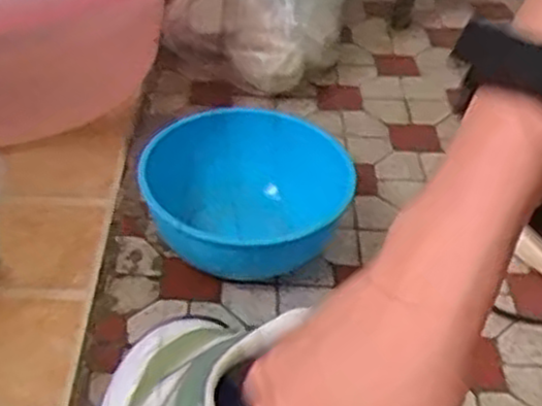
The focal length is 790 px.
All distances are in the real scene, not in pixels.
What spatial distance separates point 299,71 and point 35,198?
0.27m

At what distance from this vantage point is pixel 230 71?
0.74 m

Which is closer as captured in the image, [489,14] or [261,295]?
[261,295]

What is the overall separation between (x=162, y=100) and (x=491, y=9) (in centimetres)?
41.9

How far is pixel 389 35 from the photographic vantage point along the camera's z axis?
0.86m

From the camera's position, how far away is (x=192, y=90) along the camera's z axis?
751 mm

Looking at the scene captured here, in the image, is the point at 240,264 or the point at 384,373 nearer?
the point at 384,373

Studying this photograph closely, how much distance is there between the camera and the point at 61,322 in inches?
20.56

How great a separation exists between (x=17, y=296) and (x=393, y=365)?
327mm

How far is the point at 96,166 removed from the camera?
0.66 m

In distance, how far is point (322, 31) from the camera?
74.8 centimetres

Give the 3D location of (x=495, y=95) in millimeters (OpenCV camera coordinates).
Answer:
(86, -42, 312)

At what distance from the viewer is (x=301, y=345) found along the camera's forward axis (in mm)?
318

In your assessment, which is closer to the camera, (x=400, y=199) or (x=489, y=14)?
(x=400, y=199)

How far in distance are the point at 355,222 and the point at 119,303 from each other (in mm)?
192

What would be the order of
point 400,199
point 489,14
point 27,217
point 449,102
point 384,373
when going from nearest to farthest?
point 384,373 < point 27,217 < point 400,199 < point 449,102 < point 489,14

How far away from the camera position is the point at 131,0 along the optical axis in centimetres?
62.3

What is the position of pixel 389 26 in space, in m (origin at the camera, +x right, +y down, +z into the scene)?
(0.131, -0.196, 0.877)

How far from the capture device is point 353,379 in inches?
11.45

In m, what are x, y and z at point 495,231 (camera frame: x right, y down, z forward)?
(0.079, 0.010, 0.288)

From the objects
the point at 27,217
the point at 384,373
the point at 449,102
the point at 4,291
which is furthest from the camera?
the point at 449,102

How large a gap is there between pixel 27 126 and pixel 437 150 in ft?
1.21

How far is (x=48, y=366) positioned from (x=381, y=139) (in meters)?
0.36
